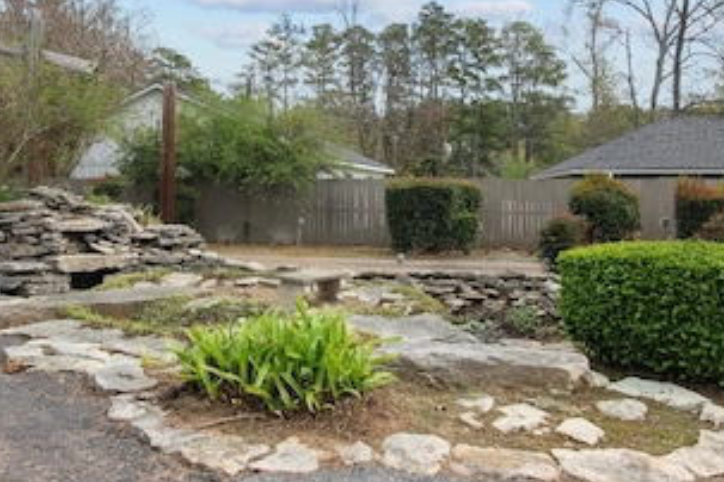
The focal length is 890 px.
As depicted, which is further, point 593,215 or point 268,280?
point 593,215

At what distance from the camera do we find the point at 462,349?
200 inches

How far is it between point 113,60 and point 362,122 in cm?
1698

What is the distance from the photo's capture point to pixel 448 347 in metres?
5.18

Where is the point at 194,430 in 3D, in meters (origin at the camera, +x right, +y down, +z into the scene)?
(-0.71, 0.80, 3.85)

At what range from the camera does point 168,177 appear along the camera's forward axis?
578 inches

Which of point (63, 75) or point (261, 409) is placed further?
point (63, 75)

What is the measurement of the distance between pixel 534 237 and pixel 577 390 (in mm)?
14034

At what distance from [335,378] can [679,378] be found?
2283mm

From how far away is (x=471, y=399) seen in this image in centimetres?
458

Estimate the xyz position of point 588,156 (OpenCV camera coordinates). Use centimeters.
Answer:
(607, -230, 2393)

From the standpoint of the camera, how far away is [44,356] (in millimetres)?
5362

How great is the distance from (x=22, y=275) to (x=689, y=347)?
6.99 m

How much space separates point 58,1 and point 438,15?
1785cm

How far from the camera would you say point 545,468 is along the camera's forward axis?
11.8 ft

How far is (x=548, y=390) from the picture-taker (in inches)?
189

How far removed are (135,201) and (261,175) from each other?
2.89 meters

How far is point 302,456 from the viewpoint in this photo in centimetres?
357

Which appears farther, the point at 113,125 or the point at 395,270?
the point at 113,125

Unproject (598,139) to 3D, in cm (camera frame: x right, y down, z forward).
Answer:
(982, -427, 3709)

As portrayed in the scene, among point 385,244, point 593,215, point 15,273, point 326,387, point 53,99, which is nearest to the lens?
point 326,387

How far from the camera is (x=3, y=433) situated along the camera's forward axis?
392 centimetres

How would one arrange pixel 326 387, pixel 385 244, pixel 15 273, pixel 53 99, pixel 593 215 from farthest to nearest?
pixel 385 244 → pixel 593 215 → pixel 53 99 → pixel 15 273 → pixel 326 387
